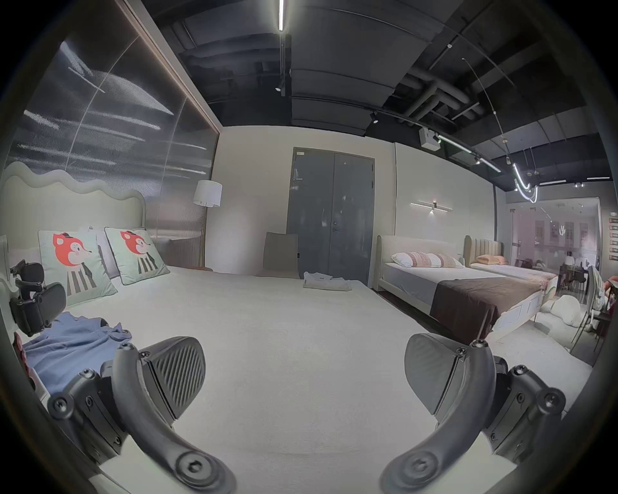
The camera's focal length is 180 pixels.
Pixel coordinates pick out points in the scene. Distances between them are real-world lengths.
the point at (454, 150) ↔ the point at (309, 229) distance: 3.7 m
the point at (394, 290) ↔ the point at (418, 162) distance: 2.6 m
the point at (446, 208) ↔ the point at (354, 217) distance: 2.2 m
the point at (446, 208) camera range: 3.1 m
